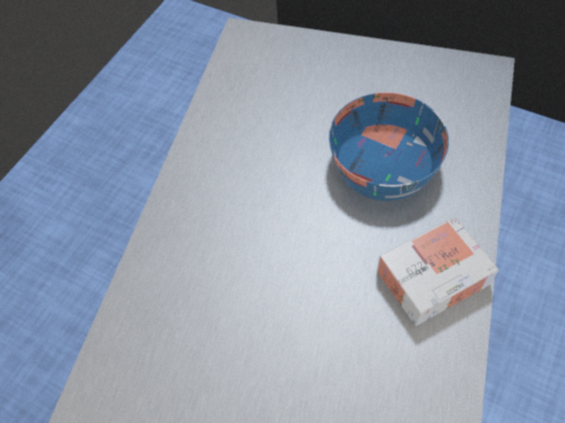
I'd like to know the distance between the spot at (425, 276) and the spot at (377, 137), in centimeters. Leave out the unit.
18
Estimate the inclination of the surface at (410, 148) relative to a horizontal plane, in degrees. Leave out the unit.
0
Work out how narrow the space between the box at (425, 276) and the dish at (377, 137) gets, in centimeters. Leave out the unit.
4
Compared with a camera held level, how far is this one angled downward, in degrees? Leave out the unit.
58
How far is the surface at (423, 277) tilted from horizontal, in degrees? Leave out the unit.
0
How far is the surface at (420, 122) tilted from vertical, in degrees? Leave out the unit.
15
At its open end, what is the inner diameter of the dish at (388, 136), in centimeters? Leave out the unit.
11
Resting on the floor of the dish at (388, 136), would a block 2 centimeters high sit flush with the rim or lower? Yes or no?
Yes
